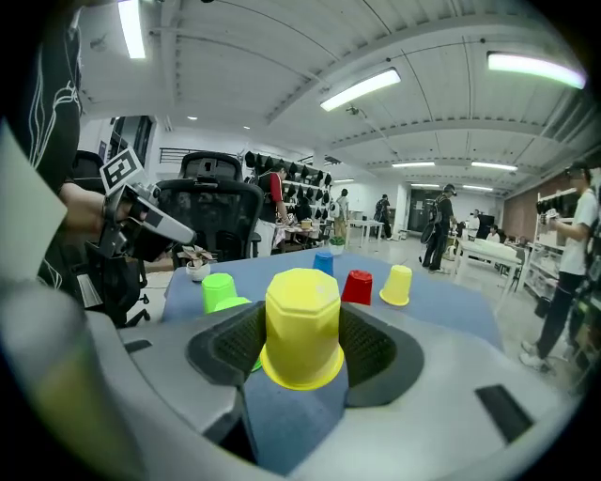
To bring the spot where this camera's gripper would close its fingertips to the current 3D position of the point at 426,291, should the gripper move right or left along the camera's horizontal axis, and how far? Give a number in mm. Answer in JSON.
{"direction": "right", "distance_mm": 362}

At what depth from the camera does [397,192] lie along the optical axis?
186.83 inches

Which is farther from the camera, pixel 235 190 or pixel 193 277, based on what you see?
pixel 235 190

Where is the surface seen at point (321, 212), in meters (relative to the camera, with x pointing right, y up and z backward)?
(0.432, 0.543, -3.315)

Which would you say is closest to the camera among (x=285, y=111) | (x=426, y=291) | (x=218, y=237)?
(x=426, y=291)

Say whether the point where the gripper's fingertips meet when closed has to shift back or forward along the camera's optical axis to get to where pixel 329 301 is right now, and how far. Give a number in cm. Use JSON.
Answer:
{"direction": "back", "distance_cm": 2.9}

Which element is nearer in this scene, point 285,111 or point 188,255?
point 188,255

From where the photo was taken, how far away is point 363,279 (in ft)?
0.797

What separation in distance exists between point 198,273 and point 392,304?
0.464 metres

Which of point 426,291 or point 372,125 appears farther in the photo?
point 372,125

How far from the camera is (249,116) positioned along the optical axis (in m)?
2.542

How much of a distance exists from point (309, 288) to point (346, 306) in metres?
0.026

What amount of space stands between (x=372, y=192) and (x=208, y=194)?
19.357 ft

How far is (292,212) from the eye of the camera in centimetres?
287.5

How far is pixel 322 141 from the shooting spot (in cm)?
364.9

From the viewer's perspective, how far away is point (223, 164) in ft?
1.902

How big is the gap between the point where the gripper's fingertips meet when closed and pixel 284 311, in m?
0.036

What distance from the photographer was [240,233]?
2.396 ft

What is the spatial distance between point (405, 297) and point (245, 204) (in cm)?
72.2

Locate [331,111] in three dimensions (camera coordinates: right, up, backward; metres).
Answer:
(0.560, 2.442, -2.232)

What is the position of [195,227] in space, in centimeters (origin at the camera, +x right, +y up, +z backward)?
(-52.7, 3.8, -59.8)

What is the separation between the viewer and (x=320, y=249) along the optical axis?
699 millimetres

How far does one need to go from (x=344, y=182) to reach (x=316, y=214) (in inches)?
137.70

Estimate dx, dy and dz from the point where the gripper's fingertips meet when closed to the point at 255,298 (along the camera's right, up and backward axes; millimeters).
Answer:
(-96, -83, -179)

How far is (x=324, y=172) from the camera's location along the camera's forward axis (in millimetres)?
3129

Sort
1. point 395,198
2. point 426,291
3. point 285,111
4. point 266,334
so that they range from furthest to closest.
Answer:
point 395,198
point 285,111
point 426,291
point 266,334

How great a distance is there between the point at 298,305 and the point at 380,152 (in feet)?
16.497
